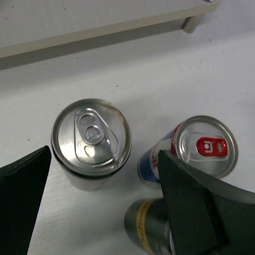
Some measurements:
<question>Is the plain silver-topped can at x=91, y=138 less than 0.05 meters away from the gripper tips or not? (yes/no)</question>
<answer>yes</answer>
